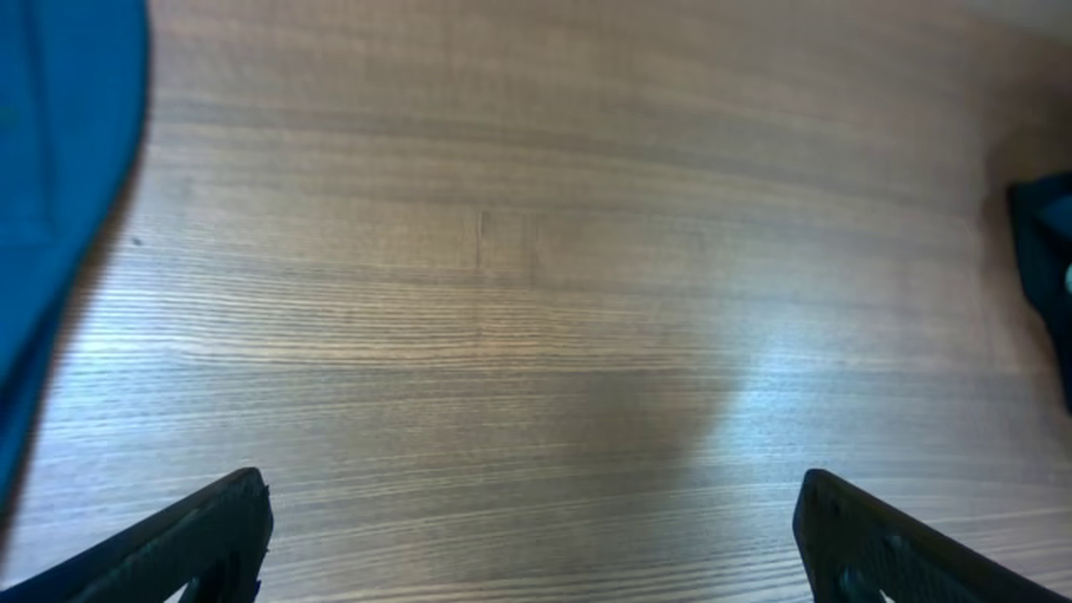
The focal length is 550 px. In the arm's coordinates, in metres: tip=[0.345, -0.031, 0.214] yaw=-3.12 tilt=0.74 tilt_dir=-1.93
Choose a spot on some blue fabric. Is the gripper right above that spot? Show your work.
Blue fabric: pixel (72, 41)
Going straight down, the gripper lands at: (405, 445)
Error right in the picture: about -0.186 m
Error up in the picture: about 0.207 m
Picture right, in the arm's axes = (cos(yaw), sin(yaw)) = (cos(-3.12), sin(-3.12)) = (-1.000, -0.022)
Picture up, in the arm's axes = (-sin(yaw), cos(yaw)) = (0.022, -1.000)
Move = error right * picture right + error up * picture up = -0.186 * (-1.000, -0.022) + 0.207 * (0.022, -1.000) = (0.191, -0.203) m
Goal = tip + move = (0.345, -0.031) + (0.191, -0.203) = (0.536, -0.234) m
Distance to move = sqrt(0.191^2 + (-0.203)^2) = 0.279 m
Lined up (within 0.02 m)? 0.279 >= 0.02, so no
